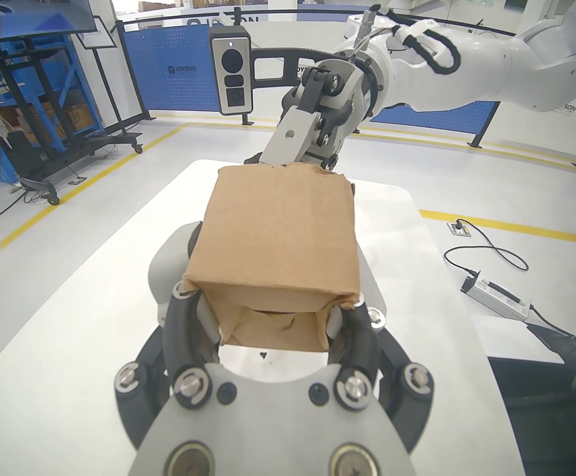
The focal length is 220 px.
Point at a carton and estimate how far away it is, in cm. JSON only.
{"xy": [274, 235], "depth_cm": 9.7}
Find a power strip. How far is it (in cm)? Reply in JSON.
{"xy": [495, 295], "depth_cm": 93.6}
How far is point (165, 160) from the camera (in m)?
2.044
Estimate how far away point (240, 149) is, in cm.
225.6
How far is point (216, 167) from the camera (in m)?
0.590
